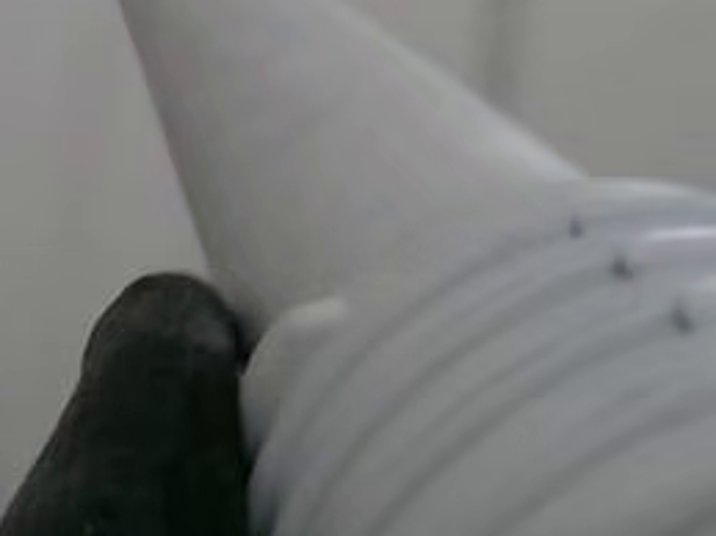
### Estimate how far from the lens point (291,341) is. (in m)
It's 0.077m away.

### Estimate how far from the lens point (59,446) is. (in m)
It's 0.072m away.

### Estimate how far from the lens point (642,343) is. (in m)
It's 0.081m away.

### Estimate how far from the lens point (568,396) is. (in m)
It's 0.078m away.

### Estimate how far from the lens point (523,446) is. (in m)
It's 0.076m away.

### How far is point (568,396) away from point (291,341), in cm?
Straight line: 1.8cm.

